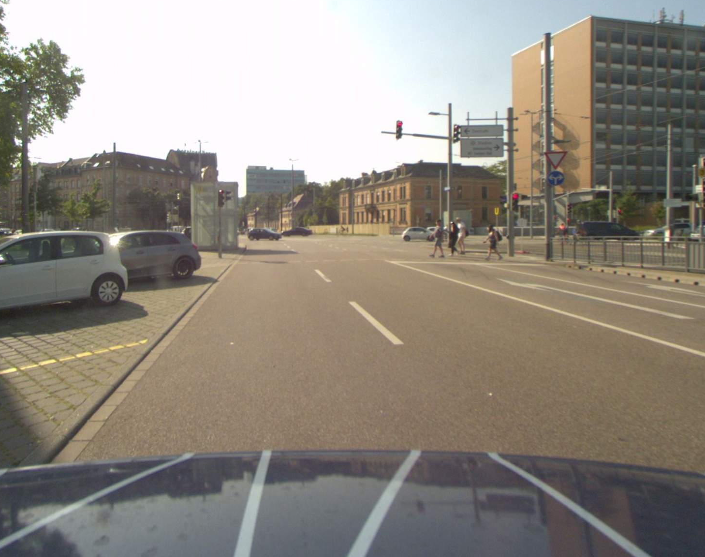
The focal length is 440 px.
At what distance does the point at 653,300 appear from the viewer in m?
10.8

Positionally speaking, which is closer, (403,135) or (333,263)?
(333,263)

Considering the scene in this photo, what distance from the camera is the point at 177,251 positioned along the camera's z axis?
11604 millimetres

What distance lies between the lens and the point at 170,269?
11.5 metres

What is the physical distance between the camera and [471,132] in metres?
21.3

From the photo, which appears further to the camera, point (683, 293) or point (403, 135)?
point (403, 135)

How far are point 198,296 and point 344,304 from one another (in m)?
3.36

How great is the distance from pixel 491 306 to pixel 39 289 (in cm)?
807

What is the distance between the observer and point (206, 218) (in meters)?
25.3

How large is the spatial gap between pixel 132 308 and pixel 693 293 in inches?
505

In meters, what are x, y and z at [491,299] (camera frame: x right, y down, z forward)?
(2.63, 0.37, 9.68)

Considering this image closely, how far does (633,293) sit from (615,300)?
68.7 inches

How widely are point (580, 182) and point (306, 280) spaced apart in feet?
285

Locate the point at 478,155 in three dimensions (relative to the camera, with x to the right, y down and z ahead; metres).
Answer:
(5.59, -5.76, 21.51)

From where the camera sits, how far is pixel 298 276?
1345cm

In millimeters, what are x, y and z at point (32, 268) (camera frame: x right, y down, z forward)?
(-6365, -150, 7698)

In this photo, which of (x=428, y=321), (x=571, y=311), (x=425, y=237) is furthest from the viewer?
(x=425, y=237)

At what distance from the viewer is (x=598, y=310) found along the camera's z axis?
30.0 feet

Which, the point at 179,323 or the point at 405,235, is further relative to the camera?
the point at 405,235

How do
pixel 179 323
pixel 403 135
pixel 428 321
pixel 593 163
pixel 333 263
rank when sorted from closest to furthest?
pixel 179 323 < pixel 428 321 < pixel 333 263 < pixel 403 135 < pixel 593 163

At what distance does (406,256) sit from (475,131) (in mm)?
6646

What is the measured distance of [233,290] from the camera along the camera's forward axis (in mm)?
10784

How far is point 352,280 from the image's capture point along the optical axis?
12.5 m
